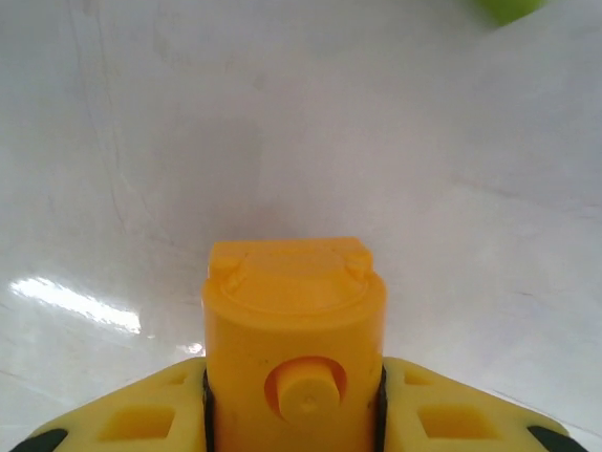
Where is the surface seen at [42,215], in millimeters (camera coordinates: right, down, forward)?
(-74, -3, 116)

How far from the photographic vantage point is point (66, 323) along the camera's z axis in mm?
122

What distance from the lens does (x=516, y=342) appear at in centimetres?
15.9

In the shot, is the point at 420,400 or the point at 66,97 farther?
the point at 66,97

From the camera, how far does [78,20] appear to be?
11.1cm

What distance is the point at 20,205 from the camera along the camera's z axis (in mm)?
114

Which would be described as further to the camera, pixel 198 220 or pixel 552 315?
pixel 552 315

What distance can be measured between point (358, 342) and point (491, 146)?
10.7cm

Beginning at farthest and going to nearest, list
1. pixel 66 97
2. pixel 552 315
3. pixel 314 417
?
pixel 552 315 → pixel 66 97 → pixel 314 417

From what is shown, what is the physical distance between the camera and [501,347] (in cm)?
15.8

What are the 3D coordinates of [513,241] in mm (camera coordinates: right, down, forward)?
(78, 6, 152)

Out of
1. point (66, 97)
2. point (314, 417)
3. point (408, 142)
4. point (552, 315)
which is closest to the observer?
point (314, 417)

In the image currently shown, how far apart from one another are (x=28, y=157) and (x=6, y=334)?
5.2 cm

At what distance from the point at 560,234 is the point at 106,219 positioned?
0.524 feet

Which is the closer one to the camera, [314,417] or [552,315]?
[314,417]

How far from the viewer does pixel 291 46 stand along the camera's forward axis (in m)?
0.124

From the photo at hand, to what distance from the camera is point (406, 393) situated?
72mm

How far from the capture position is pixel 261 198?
5.08 inches

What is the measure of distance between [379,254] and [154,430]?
3.67 inches

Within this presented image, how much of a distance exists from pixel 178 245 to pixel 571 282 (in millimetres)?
148

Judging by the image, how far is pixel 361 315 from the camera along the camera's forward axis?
0.067 metres

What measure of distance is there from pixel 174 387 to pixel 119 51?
9.3cm

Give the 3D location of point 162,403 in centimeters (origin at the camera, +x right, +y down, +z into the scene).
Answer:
(-2.4, 3.0, 6.9)
